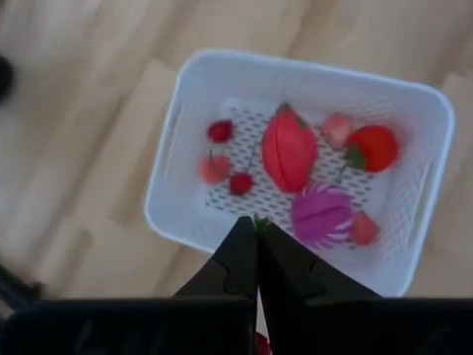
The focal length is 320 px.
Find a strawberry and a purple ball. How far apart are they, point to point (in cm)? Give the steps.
Strawberry: at (371, 146), depth ≈ 25.8 cm
Purple ball: at (321, 214), depth ≈ 25.2 cm
Gap across the image ≈ 6.9 cm
Depth gap = 25.8 − 25.2 = 0.6 cm
Straight-line distance = √(gap across the image² + depth gap²) = √(6.9² + 0.6²) = 6.9 cm
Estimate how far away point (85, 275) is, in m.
0.361
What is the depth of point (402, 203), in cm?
24.6
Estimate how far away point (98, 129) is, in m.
0.367
